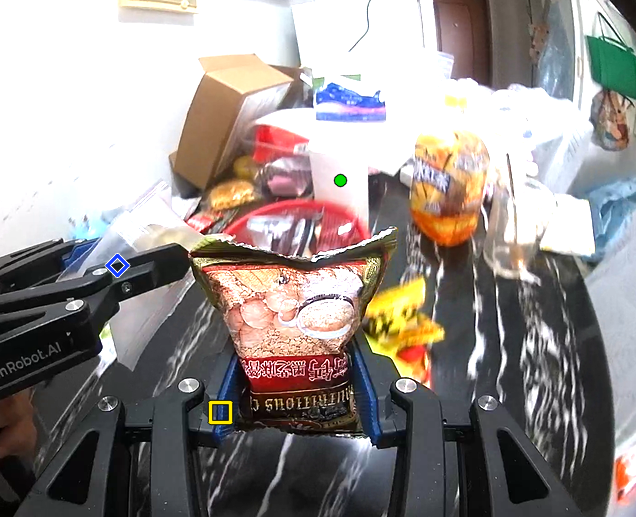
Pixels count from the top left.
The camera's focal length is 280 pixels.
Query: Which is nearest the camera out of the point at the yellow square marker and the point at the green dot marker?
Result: Going with the point at the yellow square marker.
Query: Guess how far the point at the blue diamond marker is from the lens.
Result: 9.5 centimetres, roughly.
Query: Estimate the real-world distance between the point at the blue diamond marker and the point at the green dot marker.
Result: I'd say 28.1 centimetres.
